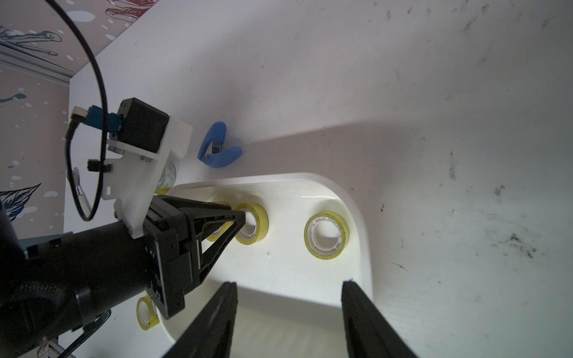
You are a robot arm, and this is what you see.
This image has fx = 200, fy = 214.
Q1. How far to the side of the end effector does the blue tape cutter at (218,146) lie? A rough figure will do.
A1. My estimate is 4 in to the left.

Q2. Along the gripper's pointing direction, would the blue tape cutter at (218,146) lie beyond a 14 in advance?
A2. No

